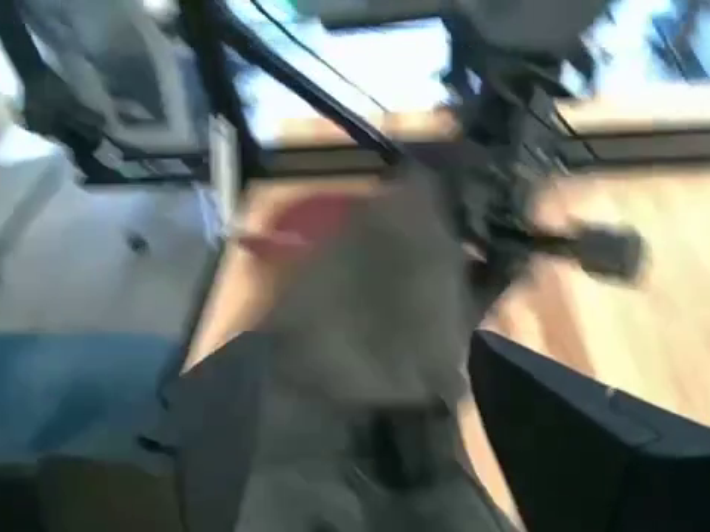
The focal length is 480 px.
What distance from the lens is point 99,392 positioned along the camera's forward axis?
61.2 centimetres

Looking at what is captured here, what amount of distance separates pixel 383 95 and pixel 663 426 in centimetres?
79.3

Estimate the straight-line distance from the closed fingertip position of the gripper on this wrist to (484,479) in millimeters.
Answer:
349

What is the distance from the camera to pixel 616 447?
6.3 centimetres

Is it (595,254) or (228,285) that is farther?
(228,285)

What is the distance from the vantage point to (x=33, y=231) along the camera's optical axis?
204.5cm

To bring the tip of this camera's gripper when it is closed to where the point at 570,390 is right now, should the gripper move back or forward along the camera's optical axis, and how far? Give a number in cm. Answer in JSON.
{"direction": "back", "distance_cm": 3.4}

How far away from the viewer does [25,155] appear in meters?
2.456

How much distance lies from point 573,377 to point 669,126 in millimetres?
701

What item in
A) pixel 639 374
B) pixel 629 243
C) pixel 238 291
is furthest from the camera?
pixel 238 291

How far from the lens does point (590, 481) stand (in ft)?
0.221

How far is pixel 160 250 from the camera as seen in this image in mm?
1836

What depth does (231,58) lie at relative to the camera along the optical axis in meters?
0.544

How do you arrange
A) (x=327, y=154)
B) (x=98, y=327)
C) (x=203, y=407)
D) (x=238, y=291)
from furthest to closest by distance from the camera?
1. (x=98, y=327)
2. (x=327, y=154)
3. (x=238, y=291)
4. (x=203, y=407)

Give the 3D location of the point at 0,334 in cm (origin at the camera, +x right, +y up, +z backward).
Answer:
(-52.3, -10.1, -67.4)

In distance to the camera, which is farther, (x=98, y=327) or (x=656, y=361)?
(x=98, y=327)

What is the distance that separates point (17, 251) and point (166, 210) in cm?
67.3

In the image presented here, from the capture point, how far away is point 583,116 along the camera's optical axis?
684 mm

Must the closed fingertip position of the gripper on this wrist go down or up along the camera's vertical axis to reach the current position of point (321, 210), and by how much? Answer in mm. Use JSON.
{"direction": "up", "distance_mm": 87}

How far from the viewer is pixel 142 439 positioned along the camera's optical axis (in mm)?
59

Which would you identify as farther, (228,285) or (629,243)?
(228,285)

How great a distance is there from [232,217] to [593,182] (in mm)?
459

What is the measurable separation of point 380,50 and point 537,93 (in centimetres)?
73.6

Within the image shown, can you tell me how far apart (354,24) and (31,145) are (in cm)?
240.7

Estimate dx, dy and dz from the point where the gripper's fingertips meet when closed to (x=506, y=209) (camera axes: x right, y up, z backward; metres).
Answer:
(0.083, 0.051, -0.172)

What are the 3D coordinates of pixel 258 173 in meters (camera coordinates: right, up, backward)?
(-0.139, 0.132, -0.677)

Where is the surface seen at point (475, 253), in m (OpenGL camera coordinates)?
(0.073, 0.008, -0.297)
